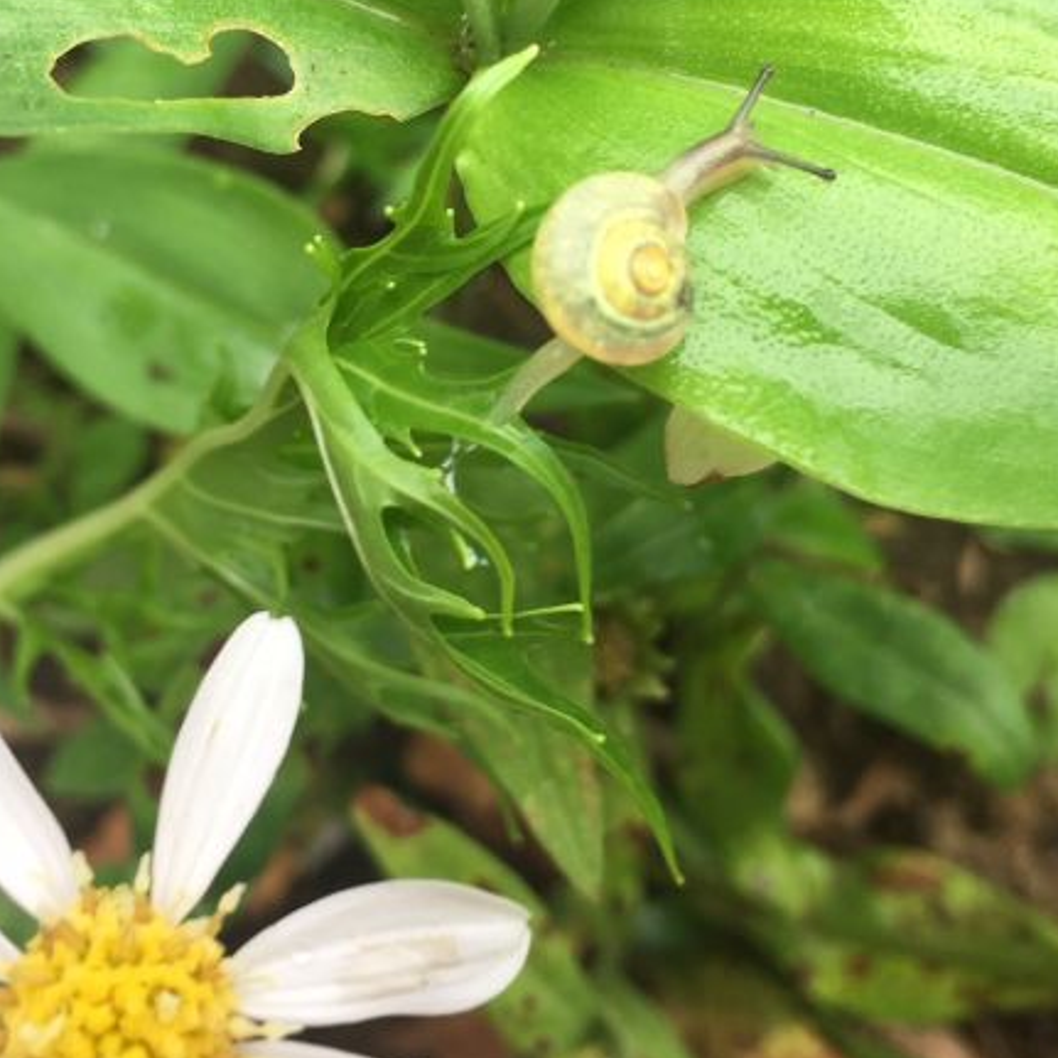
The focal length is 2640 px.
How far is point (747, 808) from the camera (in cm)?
21.1
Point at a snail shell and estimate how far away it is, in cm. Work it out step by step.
Position in the image: (614, 268)
Edges: (610, 173), (622, 364)
Size in pixels = √((622 - 610)² + (364 - 173)²) = 191 px
True size ≈ 1.1 cm
Distance from the camera = focal length × true size / size in pixels = 2640 × 1.1 / 191 = 15.2 cm
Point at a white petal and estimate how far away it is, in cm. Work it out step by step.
Position in the image: (227, 757)
Edges: (168, 914), (281, 617)
Size in pixels = √((281 - 168)² + (914 - 617)²) = 318 px
True size ≈ 1.9 cm
Distance from the camera = focal length × true size / size in pixels = 2640 × 1.9 / 318 = 15.8 cm
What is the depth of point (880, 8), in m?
0.161
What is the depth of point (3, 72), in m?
0.157
